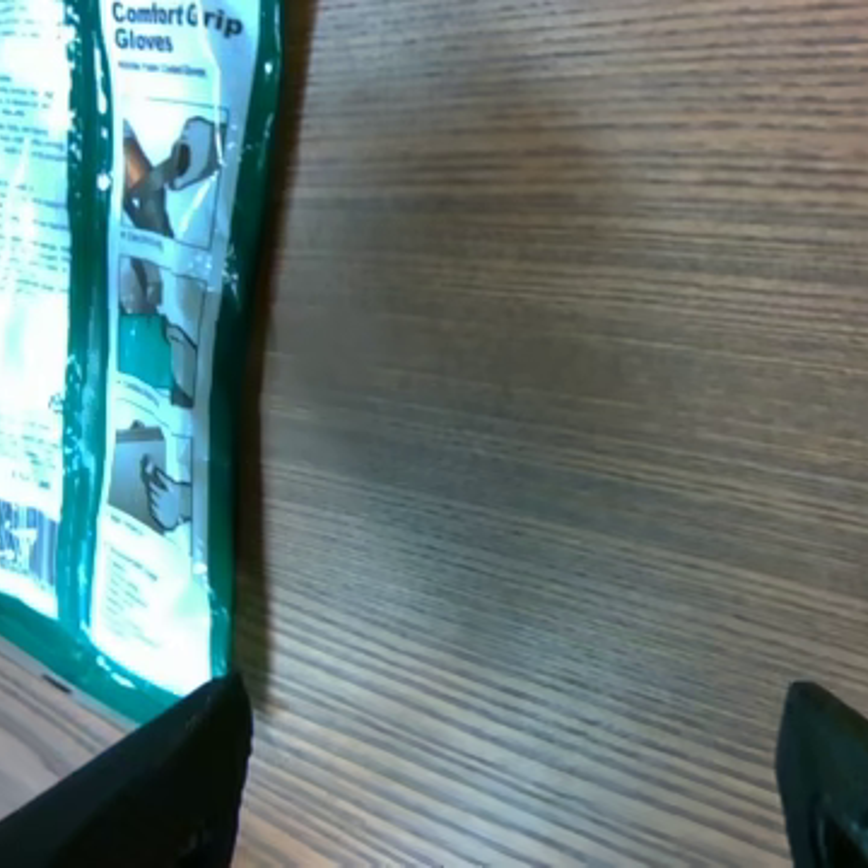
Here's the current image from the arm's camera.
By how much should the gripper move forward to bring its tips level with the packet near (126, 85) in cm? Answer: 17.9 centimetres
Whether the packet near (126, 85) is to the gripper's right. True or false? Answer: false
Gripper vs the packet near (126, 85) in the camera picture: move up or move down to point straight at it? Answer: up
